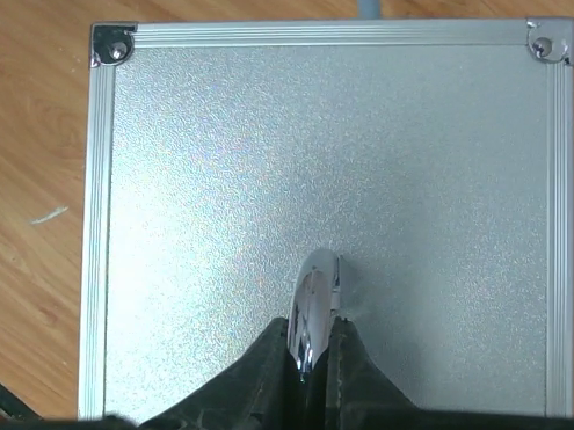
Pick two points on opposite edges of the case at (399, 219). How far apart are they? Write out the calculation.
Physical span ≈ 15.3 cm
Edges: (85, 221), (573, 218)
Span in pixels = √((573 − 85)² + (221 − 218)²) = 488 px
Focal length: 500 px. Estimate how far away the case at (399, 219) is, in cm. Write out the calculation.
Depth = focal length × physical span / span in pixels = 500 × 15.3 / 488 = 15.7 cm
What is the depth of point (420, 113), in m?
0.153
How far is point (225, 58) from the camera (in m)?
0.157
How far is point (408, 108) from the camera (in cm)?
15.3
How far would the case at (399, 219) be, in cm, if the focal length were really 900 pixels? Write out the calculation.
Depth = focal length × physical span / span in pixels = 900 × 15.3 / 488 = 28.2 cm
